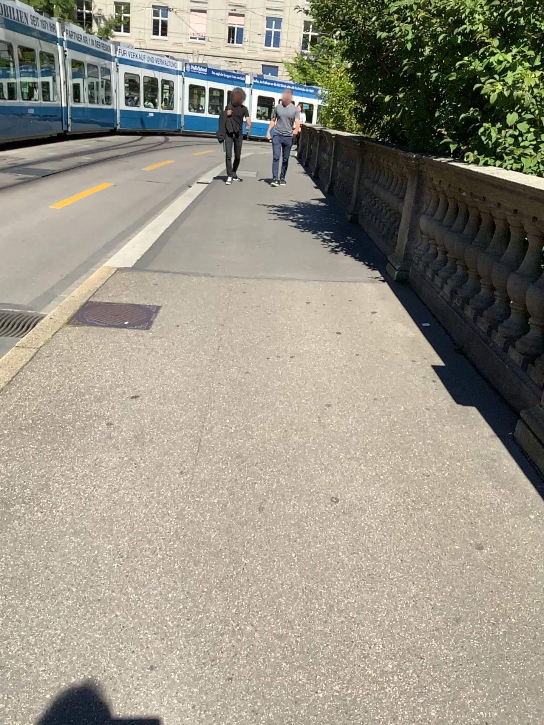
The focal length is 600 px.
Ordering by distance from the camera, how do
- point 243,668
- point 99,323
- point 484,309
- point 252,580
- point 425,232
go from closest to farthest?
point 243,668
point 252,580
point 484,309
point 99,323
point 425,232

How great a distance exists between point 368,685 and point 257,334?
249 centimetres

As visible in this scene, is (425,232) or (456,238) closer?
(456,238)

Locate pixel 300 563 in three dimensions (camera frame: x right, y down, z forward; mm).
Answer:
(86, 646, 1920)

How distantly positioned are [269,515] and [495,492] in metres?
0.91

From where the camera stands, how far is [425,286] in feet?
15.4

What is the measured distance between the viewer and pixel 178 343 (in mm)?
3604

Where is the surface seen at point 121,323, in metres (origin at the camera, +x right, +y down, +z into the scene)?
(-0.96, -0.24, 3.84)

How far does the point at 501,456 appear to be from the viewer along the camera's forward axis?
2.61 metres

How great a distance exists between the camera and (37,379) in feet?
9.97

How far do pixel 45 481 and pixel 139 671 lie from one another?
0.95m

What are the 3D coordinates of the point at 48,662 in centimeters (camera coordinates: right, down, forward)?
(-57, 77, 153)

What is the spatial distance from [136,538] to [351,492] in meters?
0.82

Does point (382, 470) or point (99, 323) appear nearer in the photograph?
point (382, 470)

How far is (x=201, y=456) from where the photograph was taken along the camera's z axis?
8.17ft

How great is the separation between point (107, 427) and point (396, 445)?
4.17ft

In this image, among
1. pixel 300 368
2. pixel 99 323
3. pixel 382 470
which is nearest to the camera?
pixel 382 470

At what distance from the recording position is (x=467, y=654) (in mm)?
1630

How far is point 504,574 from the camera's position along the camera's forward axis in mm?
1930

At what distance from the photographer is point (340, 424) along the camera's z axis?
2.80m

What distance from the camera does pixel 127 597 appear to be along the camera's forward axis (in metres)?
1.75

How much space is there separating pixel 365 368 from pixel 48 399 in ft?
5.54

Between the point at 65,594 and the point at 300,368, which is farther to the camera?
the point at 300,368
